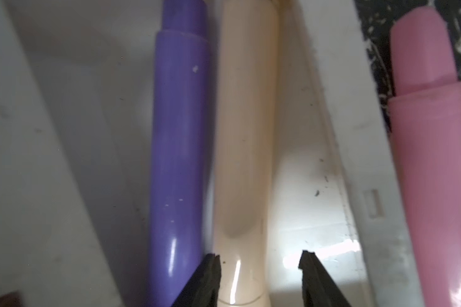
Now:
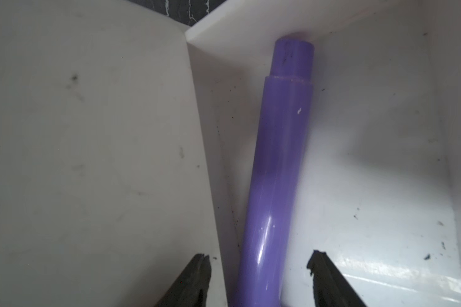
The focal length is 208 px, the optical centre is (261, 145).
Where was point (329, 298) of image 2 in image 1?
on the gripper
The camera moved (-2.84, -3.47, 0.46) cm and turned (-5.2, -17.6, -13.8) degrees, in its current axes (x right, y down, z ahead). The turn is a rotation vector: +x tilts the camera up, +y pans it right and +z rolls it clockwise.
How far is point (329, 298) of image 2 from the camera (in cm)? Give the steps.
Match in image 1: it moves with the camera, so can't triangulate
Depth ≈ 7.6 cm
